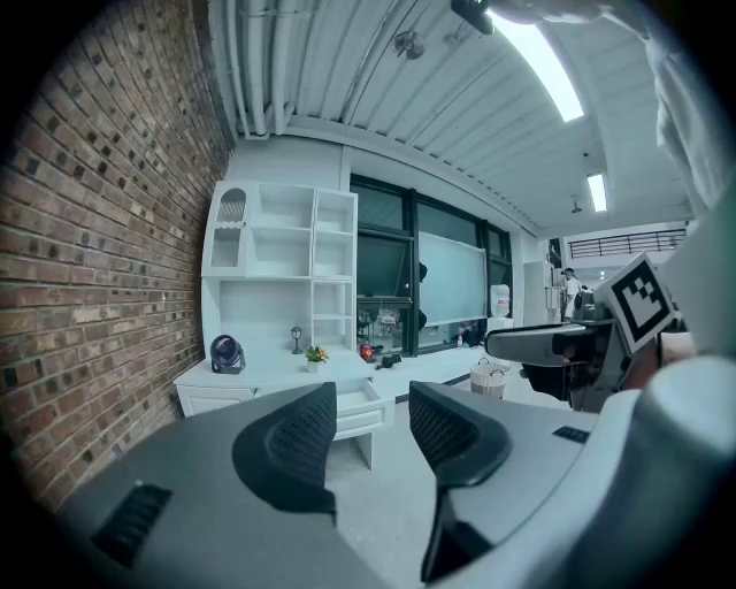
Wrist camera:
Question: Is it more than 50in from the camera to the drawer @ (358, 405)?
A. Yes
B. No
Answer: B

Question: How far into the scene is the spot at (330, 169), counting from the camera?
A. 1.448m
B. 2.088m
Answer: A

